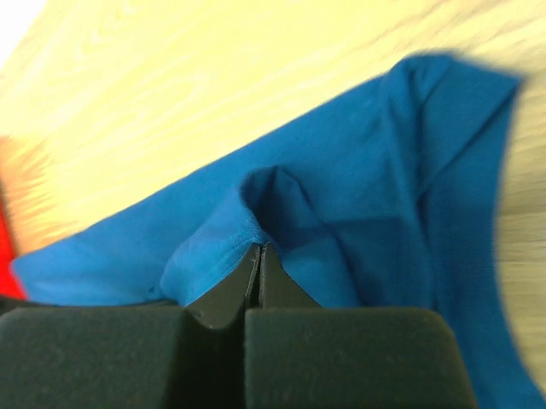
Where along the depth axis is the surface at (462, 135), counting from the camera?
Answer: 121 mm
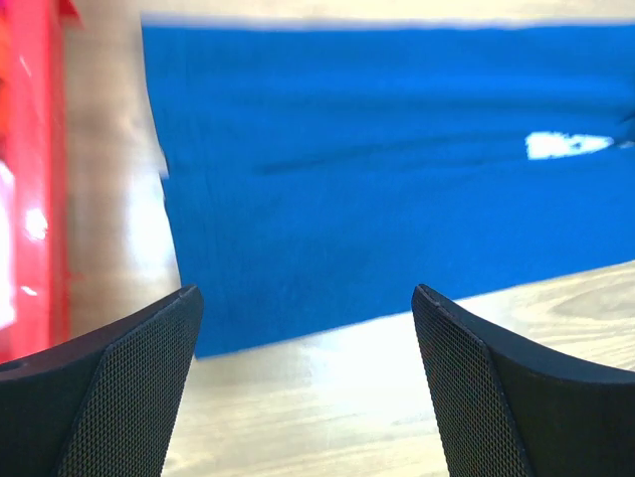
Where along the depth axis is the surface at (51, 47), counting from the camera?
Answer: 173 mm
